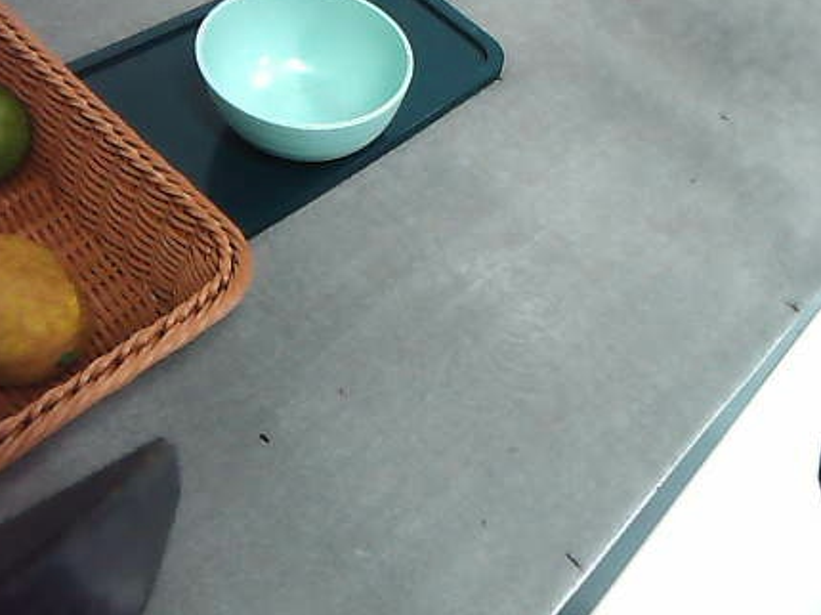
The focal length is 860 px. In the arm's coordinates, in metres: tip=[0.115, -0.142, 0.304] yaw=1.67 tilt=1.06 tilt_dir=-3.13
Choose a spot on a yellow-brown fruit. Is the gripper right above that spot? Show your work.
Yellow-brown fruit: at (10, 308)
Where the gripper would land: below the picture
Offset right in the picture: about -0.179 m
Offset up in the picture: about 0.162 m
Picture right, in the arm's axes = (cos(yaw), sin(yaw)) = (cos(1.67), sin(1.67)) = (-0.099, 0.995)
Picture up, in the arm's axes = (-sin(yaw), cos(yaw)) = (-0.995, -0.099)
Move = offset right * picture right + offset up * picture up = -0.179 * (-0.099, 0.995) + 0.162 * (-0.995, -0.099) = (-0.143, -0.194) m
Goal = tip + move = (0.115, -0.142) + (-0.143, -0.194) = (-0.028, -0.336) m
Distance to move = sqrt((-0.143)^2 + (-0.194)^2) = 0.241 m
Lined up (within 0.02 m)? 0.241 >= 0.02, so no
